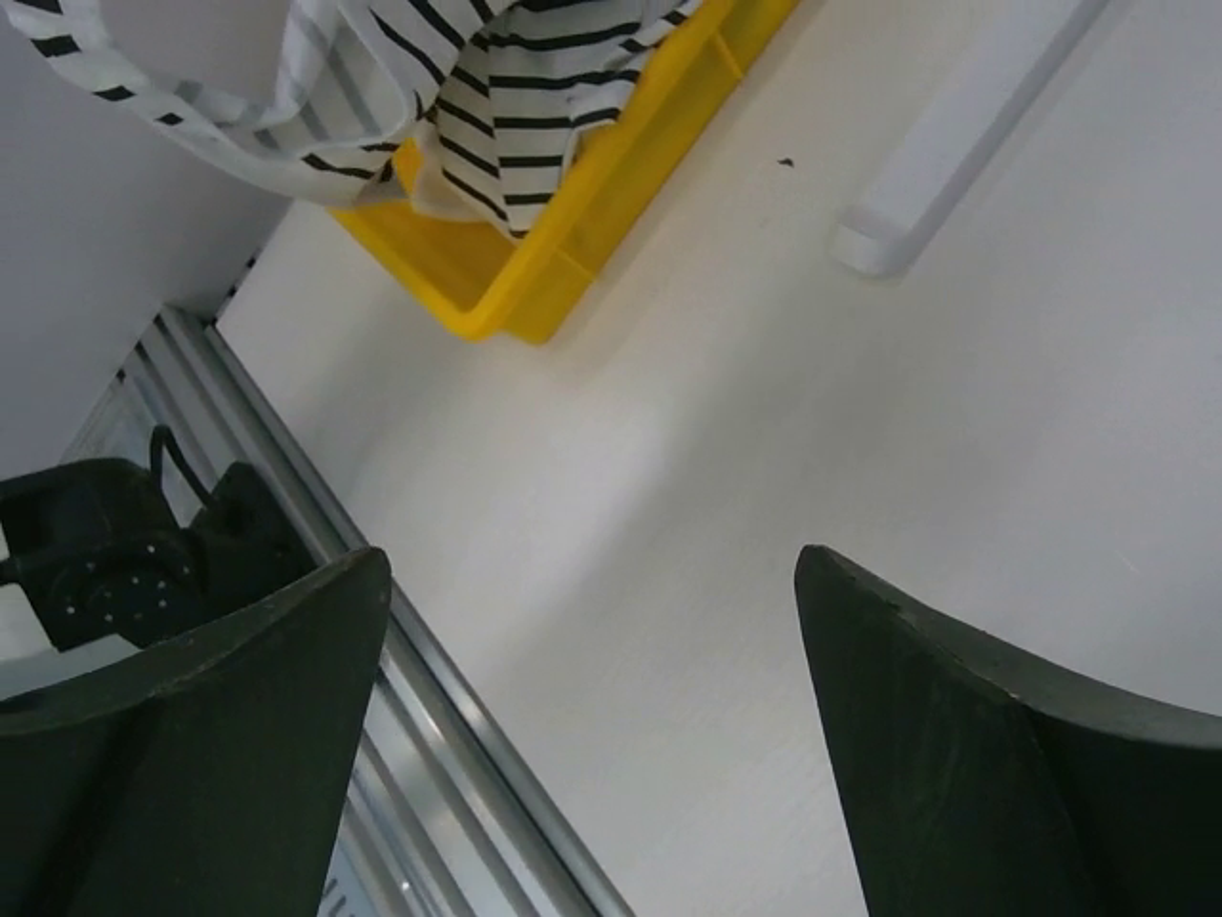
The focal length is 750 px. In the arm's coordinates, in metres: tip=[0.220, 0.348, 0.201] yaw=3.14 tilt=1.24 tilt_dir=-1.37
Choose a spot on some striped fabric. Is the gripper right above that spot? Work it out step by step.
Striped fabric: pixel (510, 77)
Spot straight below the gripper: (824, 638)
Offset right in the image ≈ -0.108 m
Offset up in the image ≈ 0.266 m
Image right, in the arm's axes = (cos(yaw), sin(yaw)) = (cos(3.14), sin(3.14)) = (-1.000, 0.002)
Image up, in the arm's axes = (-sin(yaw), cos(yaw)) = (-0.002, -1.000)
Move = offset right × image right + offset up × image up = -0.108 × (-1.000, 0.002) + 0.266 × (-0.002, -1.000) = (0.107, -0.266) m
New position = tip + move = (0.220, 0.348) + (0.107, -0.266) = (0.327, 0.082) m
Distance to move = √(0.107² + (-0.266)²) = 0.287 m
Lined up (within 0.02 m)? 0.287 ≥ 0.02, so no
